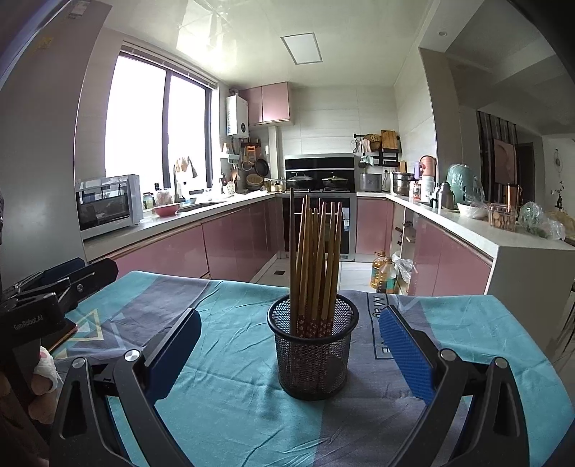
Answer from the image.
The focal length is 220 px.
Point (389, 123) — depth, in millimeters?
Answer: 2345 millimeters
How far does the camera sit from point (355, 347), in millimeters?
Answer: 274 millimeters
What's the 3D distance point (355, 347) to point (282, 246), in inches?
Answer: 93 inches
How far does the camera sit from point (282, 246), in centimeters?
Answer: 264 centimeters
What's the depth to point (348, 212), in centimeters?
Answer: 232 centimeters
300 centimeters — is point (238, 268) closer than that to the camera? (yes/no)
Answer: yes
